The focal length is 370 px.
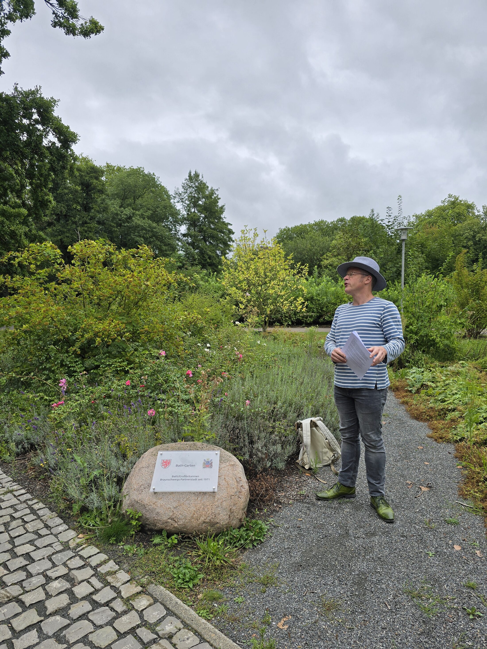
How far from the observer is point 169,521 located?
2.63 meters

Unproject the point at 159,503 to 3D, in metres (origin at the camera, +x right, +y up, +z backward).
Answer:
(-0.61, -1.31, -2.68)

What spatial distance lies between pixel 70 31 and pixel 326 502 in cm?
1178

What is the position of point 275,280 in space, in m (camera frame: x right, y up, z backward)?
(1.08, 1.47, -12.16)

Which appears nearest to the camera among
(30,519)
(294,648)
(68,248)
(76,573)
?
(294,648)

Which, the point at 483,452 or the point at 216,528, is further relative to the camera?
the point at 483,452

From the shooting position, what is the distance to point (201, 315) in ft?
27.2

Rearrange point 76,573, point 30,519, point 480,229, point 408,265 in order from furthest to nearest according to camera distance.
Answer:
point 480,229 → point 408,265 → point 30,519 → point 76,573

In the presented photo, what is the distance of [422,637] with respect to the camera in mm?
1830

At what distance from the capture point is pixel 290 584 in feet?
7.27

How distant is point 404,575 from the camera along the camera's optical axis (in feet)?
7.36

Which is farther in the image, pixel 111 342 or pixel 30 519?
pixel 111 342

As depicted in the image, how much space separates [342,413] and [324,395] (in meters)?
1.96

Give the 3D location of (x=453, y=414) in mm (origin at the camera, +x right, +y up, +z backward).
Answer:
(2747, -1173, -4777)

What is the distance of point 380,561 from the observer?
2375 millimetres

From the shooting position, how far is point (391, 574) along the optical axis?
7.40 feet

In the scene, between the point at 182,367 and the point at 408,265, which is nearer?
the point at 182,367

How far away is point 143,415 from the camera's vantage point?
3.85m

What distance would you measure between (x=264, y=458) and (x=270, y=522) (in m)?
0.72

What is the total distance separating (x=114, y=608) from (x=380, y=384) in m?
2.19

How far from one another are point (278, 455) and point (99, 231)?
26.2 meters

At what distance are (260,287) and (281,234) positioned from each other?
41.7 meters

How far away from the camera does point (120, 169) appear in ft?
123
